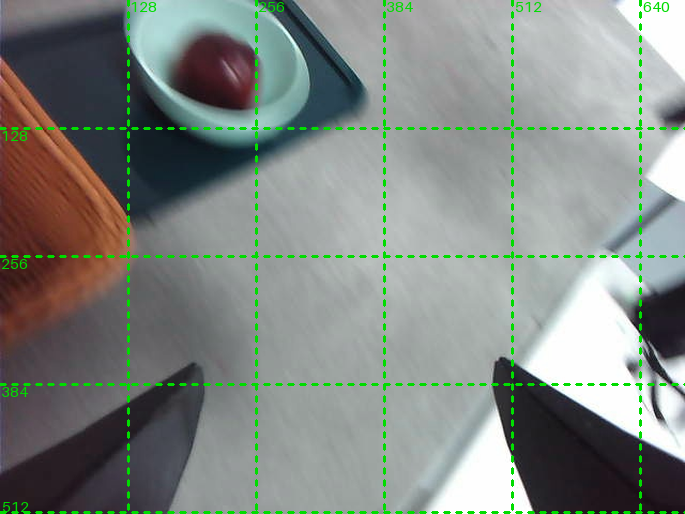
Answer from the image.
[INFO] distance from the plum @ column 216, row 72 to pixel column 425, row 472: 320 millimeters
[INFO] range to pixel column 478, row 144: 512 millimeters
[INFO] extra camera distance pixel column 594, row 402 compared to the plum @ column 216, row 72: 72 millimeters
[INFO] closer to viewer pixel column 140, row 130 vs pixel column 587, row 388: pixel column 140, row 130
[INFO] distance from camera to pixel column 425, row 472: 339 millimeters
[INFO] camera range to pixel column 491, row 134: 526 millimeters
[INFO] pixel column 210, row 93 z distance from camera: 357 millimeters
